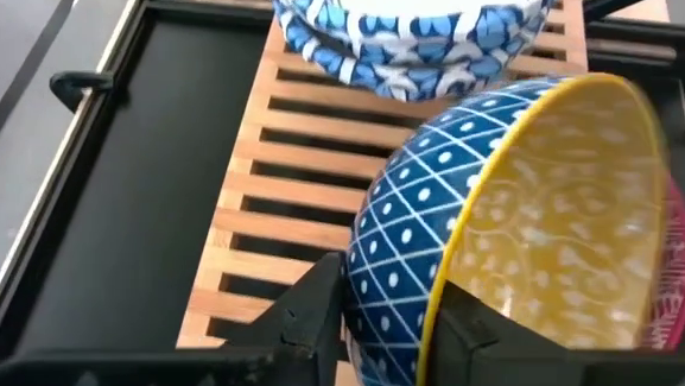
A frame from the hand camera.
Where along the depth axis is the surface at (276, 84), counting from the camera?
11.6 in
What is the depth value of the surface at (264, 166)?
10.8 in
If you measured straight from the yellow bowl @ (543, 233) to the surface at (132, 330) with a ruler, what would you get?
15.4 in
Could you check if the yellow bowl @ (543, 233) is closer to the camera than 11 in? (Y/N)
Y
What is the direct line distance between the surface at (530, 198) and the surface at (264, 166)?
7.1 in
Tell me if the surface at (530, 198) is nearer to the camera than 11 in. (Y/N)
Y
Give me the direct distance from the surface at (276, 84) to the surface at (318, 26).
3.1 in
